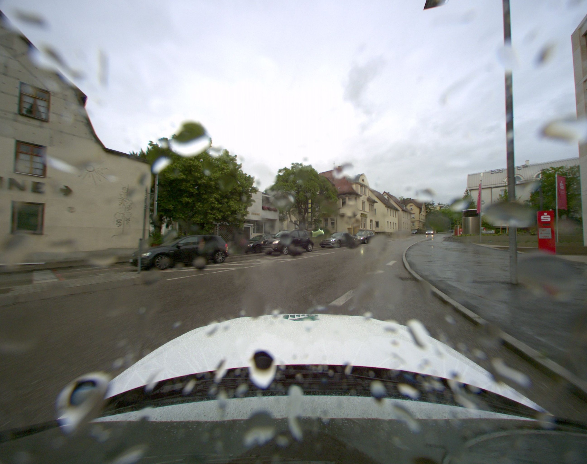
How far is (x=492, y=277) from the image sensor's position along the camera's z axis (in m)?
6.15

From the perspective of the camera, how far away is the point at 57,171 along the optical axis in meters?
12.1

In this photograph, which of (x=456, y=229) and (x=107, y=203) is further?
(x=456, y=229)

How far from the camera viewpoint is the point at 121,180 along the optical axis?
14225 millimetres

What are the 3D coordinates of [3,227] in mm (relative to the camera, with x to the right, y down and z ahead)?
(-14275, -173, 10676)

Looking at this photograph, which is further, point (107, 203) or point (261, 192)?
point (261, 192)

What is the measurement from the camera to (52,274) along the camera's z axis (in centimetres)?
1179

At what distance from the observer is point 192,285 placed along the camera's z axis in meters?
5.90

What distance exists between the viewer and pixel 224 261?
36.2 ft

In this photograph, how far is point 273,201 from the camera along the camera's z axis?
33.9 m

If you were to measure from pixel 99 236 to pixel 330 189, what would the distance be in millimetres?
28843

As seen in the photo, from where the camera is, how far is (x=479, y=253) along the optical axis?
451 inches

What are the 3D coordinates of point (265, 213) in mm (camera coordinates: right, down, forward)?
(-4564, -2464, 31488)

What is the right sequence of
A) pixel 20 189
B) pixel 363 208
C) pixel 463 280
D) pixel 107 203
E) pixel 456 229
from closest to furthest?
1. pixel 463 280
2. pixel 20 189
3. pixel 107 203
4. pixel 456 229
5. pixel 363 208

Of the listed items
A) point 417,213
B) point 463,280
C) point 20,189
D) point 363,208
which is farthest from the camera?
point 417,213

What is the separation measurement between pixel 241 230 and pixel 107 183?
59.7ft

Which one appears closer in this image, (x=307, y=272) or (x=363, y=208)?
(x=307, y=272)

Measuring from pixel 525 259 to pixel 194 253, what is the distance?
14.2 meters

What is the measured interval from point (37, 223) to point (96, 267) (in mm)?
3442

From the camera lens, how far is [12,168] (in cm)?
1096

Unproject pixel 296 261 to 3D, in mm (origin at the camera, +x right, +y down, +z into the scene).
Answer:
(-48, 1464, 10511)

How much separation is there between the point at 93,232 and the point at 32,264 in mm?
2864

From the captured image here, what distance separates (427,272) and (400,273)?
0.79 m
